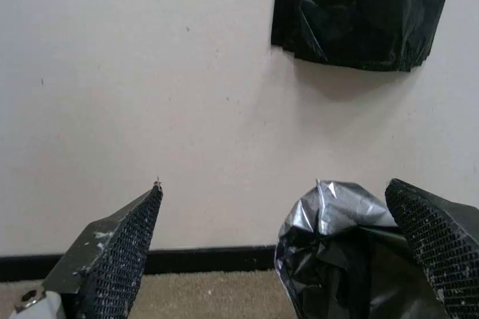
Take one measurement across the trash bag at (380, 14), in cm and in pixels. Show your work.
True span: about 30.5 cm
Edges: (273, 14), (440, 14)
Span in pixels = 440 - 273 = 167 px
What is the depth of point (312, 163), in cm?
61.8
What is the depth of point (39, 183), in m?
0.566
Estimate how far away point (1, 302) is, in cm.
58.1
